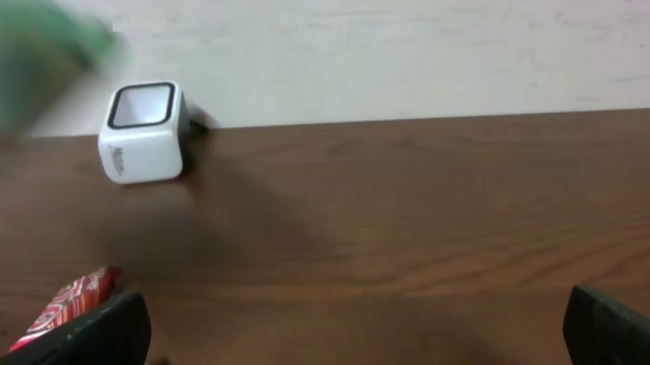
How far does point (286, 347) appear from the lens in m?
0.286

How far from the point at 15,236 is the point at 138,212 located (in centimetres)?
11.8

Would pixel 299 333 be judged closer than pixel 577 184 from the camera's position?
Yes

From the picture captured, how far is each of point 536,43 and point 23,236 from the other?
0.652 meters

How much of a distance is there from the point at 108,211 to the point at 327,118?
306 millimetres

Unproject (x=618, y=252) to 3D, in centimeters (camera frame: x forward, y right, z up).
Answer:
(33.2, 25.1, -6.0)

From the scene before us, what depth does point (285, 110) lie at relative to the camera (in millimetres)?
602

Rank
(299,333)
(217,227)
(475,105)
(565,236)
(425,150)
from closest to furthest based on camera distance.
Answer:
(299,333) → (565,236) → (217,227) → (425,150) → (475,105)

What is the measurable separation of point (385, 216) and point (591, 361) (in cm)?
32.4

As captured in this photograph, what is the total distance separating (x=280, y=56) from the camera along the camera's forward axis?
0.559 m

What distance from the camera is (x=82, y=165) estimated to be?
56.4 centimetres

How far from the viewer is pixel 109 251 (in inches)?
15.69

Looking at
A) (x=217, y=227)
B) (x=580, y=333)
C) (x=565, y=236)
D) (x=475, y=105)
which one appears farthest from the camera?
(x=475, y=105)

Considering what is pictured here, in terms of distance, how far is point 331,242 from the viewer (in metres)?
0.380

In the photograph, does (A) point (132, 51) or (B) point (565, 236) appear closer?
(B) point (565, 236)

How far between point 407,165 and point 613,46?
35.1 cm

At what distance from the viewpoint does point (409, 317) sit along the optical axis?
29.7cm

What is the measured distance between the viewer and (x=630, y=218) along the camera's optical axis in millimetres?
368

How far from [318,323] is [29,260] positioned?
288 mm

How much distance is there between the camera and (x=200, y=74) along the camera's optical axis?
57.5 centimetres

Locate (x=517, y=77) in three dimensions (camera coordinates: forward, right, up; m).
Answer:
(0.566, 0.275, 0.149)

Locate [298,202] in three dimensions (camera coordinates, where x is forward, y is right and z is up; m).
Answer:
(0.442, -0.027, -0.021)

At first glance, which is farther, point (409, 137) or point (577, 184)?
point (409, 137)
